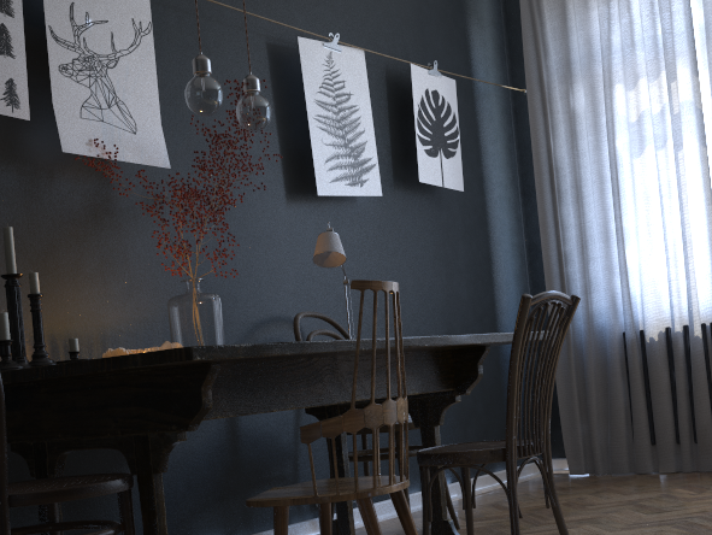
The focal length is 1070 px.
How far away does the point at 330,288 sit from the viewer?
15.1 feet

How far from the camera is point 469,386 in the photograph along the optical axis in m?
3.38

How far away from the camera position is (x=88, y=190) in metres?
3.63

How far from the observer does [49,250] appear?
3.47 m

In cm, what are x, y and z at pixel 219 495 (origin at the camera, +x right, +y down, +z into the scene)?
(-50, 84, 389)

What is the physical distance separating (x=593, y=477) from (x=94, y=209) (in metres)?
3.08

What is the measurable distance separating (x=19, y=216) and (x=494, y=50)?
3.41 meters

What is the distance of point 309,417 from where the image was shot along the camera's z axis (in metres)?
4.36

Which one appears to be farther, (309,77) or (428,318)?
(428,318)

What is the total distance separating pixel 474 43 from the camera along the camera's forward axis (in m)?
5.90

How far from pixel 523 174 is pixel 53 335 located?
11.0 ft

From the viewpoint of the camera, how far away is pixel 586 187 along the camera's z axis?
18.7 feet

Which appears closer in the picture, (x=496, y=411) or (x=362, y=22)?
(x=362, y=22)

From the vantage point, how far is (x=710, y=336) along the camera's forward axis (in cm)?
527

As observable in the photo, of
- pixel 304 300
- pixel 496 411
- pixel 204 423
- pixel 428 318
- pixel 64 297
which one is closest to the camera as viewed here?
pixel 64 297

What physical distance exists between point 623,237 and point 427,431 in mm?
2449

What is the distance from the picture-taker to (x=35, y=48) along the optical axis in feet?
11.6

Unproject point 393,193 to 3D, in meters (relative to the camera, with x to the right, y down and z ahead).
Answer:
(0.18, -0.35, 5.08)

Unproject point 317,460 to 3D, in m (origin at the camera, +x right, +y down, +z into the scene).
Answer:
(-0.16, 0.80, 4.36)

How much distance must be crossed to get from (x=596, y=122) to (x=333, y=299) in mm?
1946

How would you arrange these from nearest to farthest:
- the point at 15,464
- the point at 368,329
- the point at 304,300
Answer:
1. the point at 15,464
2. the point at 304,300
3. the point at 368,329

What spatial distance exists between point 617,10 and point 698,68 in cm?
59

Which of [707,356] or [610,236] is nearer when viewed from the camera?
[707,356]
